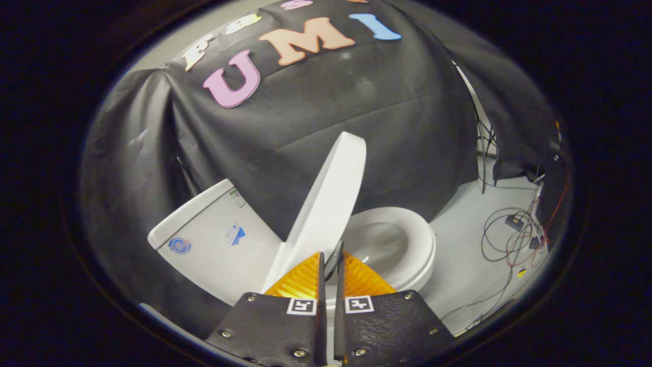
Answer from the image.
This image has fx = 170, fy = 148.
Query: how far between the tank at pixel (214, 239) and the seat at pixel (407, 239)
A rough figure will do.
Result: Around 44cm, point to point.
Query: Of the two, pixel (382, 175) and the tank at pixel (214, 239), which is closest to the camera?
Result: The tank at pixel (214, 239) is closer.
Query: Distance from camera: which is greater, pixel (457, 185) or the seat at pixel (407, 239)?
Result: It's pixel (457, 185).
